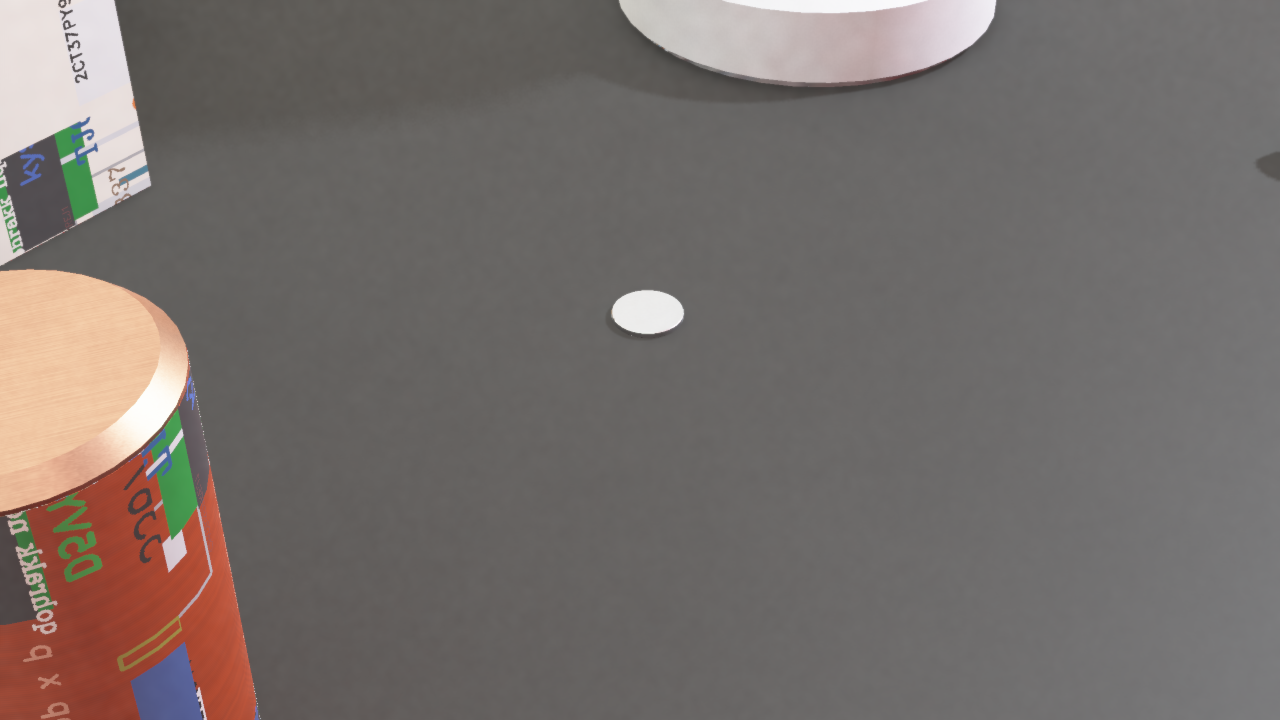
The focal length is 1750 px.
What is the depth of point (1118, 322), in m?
0.512
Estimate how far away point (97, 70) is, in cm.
53.1
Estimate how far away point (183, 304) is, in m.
0.517
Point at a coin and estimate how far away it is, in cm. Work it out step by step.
Position in the image: (647, 314)
Opposite edges: (612, 314), (683, 314)
Span in pixels = 683 - 612 = 71 px
Physical span ≈ 2.1 cm
Distance from the camera = focal length × physical span / span in pixels = 1750 × 2.1 / 71 = 51.8 cm
